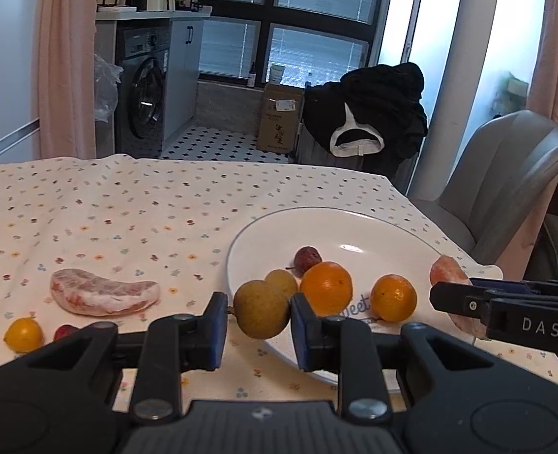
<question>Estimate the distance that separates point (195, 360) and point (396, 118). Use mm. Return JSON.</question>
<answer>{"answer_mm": 1160}</answer>
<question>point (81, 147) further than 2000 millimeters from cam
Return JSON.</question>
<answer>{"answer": false}</answer>
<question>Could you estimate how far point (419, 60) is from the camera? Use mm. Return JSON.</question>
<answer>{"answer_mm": 1542}</answer>
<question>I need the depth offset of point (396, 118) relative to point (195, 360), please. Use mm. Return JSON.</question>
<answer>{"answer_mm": 1014}</answer>
